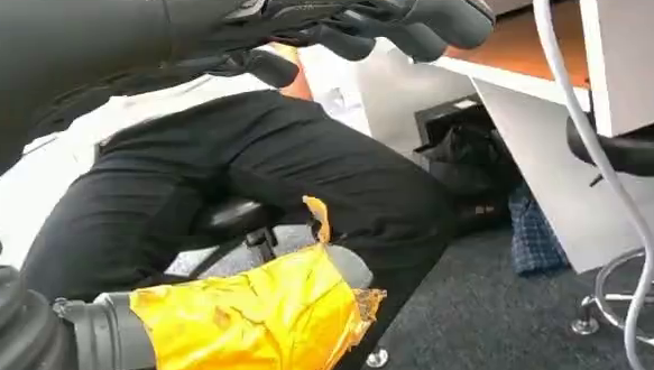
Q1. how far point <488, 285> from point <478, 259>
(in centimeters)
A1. Around 11.2 cm.

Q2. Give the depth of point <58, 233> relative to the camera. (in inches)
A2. Around 25.6 in.

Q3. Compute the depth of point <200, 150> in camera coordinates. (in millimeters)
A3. Around 779 mm.

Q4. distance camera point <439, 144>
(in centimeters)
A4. Around 133.3 cm.

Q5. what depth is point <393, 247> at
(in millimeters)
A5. Around 666 mm.

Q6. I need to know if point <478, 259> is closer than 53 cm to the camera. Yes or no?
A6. No.

